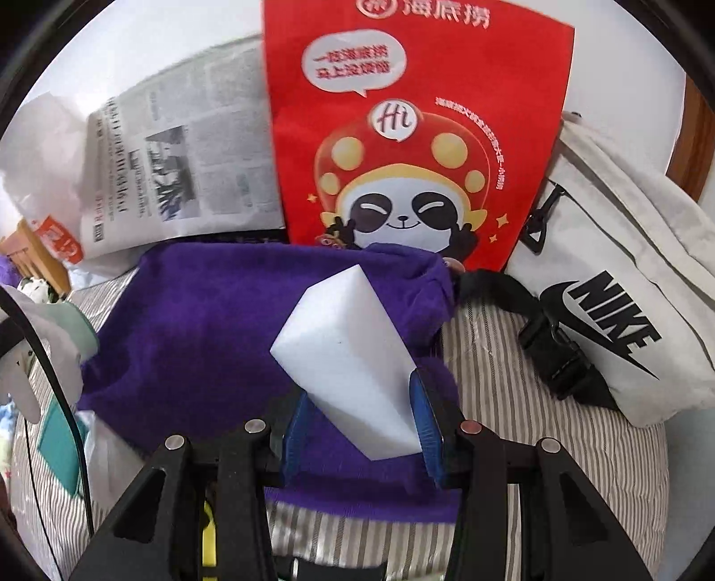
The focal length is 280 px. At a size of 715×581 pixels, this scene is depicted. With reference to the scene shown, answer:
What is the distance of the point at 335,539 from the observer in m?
0.134

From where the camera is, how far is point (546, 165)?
167 mm

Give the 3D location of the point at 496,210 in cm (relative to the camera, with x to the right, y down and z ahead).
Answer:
(11.6, -8.1, 20.9)

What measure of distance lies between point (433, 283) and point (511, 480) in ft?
0.575

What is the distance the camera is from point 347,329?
0.090 m

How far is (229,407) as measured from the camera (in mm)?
189

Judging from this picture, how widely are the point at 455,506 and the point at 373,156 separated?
0.820ft

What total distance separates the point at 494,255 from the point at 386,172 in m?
0.133

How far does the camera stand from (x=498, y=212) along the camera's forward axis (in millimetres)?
210

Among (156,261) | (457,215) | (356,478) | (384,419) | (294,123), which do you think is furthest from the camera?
(156,261)

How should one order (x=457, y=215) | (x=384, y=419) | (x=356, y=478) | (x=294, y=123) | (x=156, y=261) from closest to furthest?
(x=384, y=419)
(x=356, y=478)
(x=294, y=123)
(x=457, y=215)
(x=156, y=261)

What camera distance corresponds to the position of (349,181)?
0.705 feet

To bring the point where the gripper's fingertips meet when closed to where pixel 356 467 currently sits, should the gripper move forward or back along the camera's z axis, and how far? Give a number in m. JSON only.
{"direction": "forward", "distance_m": 0.036}

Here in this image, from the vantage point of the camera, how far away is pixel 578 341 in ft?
0.625

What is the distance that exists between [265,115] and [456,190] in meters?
0.171

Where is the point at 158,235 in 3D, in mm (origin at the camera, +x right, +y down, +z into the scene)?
(-239, -80, 251)

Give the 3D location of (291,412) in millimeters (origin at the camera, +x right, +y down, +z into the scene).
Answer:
(-24, 37, 86)

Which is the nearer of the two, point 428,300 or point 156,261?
point 428,300

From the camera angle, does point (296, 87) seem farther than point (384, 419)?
Yes

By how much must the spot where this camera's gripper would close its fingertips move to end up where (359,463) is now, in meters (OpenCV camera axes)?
(-0.003, 0.073, 0.038)

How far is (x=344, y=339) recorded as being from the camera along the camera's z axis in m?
0.088

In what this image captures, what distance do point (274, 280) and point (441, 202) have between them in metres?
0.174

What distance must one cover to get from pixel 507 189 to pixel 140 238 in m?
0.384

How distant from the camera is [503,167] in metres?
0.178

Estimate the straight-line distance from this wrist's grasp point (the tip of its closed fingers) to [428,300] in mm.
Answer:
108

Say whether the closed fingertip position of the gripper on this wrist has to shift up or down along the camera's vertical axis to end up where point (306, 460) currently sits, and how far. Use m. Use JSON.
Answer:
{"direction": "down", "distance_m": 0.073}
